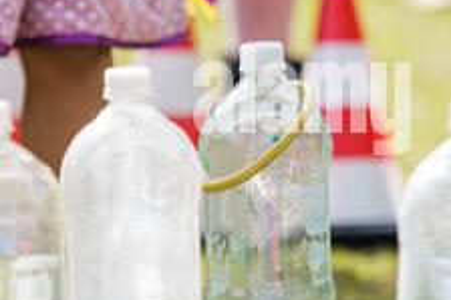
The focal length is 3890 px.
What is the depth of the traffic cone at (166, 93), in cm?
860.1
